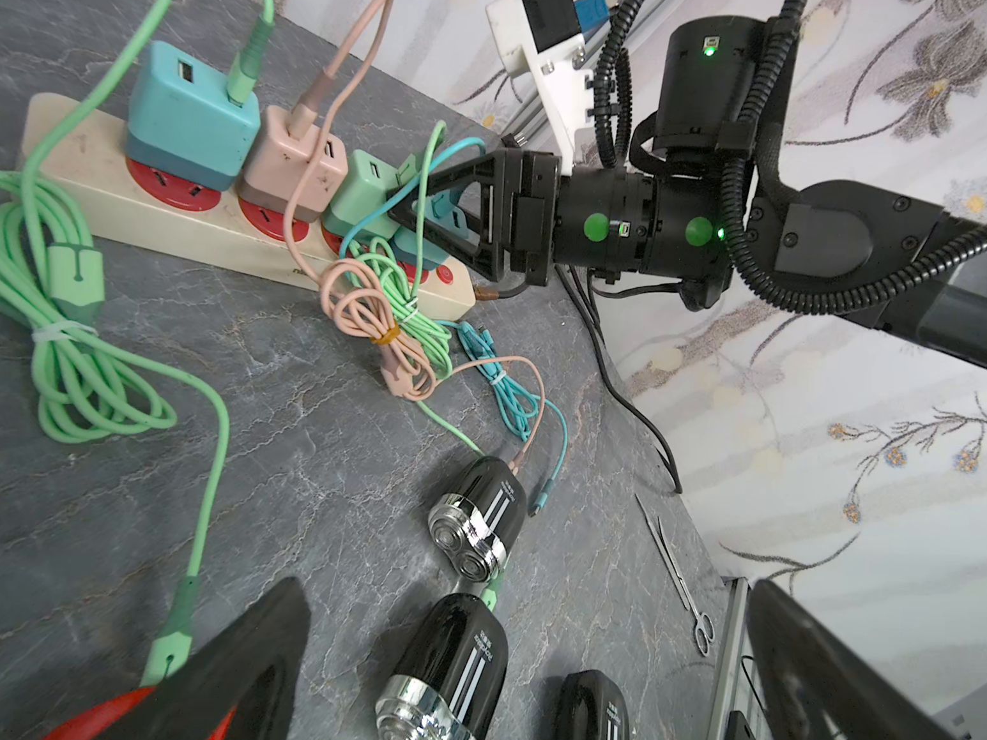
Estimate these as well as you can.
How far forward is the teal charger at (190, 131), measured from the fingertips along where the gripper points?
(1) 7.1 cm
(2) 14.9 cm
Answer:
(2) 14.9 cm
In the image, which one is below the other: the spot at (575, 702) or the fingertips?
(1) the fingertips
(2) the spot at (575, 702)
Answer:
(2) the spot at (575, 702)
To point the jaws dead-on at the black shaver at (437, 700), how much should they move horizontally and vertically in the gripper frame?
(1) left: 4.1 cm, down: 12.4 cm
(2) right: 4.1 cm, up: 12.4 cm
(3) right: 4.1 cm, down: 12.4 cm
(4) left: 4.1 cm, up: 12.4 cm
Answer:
(1) left: 4.1 cm, down: 12.4 cm
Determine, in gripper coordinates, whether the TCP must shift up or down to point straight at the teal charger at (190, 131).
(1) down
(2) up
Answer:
(2) up
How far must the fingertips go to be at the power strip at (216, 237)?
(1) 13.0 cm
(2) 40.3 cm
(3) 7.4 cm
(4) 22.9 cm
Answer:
(4) 22.9 cm
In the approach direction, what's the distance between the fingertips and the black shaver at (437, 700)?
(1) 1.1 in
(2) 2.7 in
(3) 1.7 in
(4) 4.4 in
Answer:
(3) 1.7 in
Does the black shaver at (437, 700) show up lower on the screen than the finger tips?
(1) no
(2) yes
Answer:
(2) yes
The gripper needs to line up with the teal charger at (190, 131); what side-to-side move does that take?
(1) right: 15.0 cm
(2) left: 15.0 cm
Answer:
(2) left: 15.0 cm
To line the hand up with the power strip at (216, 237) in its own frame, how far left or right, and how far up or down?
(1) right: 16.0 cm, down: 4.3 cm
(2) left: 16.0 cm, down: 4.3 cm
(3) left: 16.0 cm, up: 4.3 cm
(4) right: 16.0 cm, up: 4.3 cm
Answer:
(3) left: 16.0 cm, up: 4.3 cm
